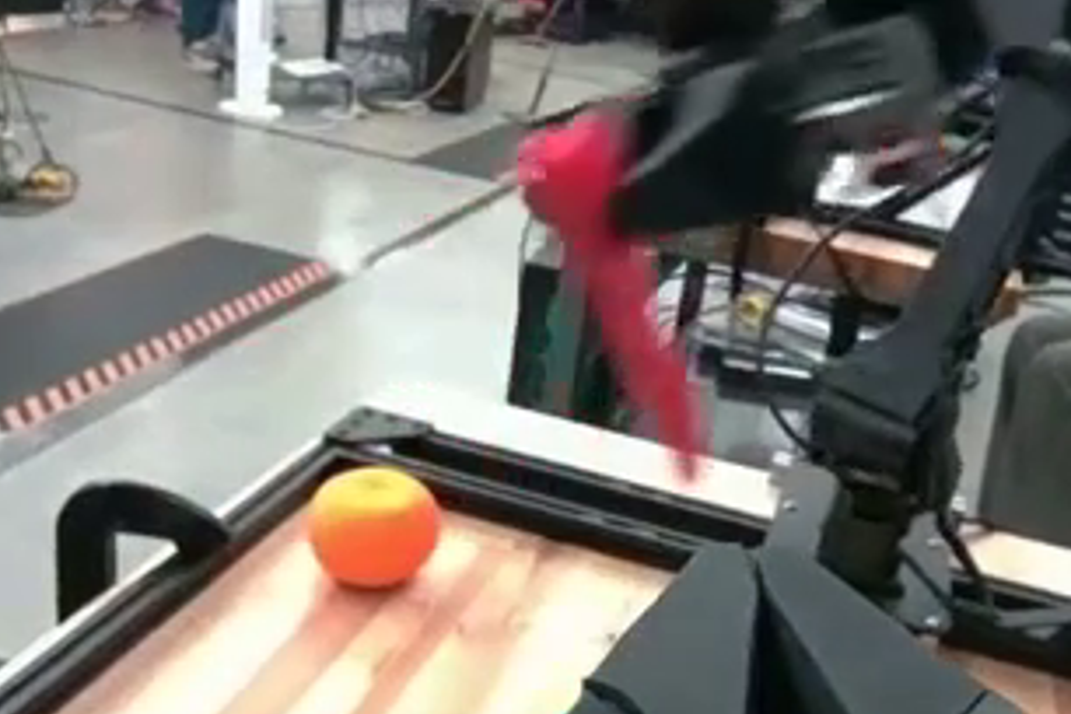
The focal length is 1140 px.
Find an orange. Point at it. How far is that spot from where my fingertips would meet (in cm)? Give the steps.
Where the fingertips would meet: pixel (769, 602), depth ≈ 11.0 cm
Orange: pixel (372, 512), depth ≈ 66.2 cm
Forward = object depth − fingertip depth = 66.2 − 11.0 = 55.2 cm
Right of the fingertips ≈ -18.1 cm
Down from the fingertips ≈ 4.4 cm
Distance = √(forward² + right² + down²) = √(55.2² + (-18.1)² + 4.4²) = 58.3 cm
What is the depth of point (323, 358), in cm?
294.8
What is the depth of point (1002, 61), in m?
0.508
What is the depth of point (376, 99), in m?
5.525
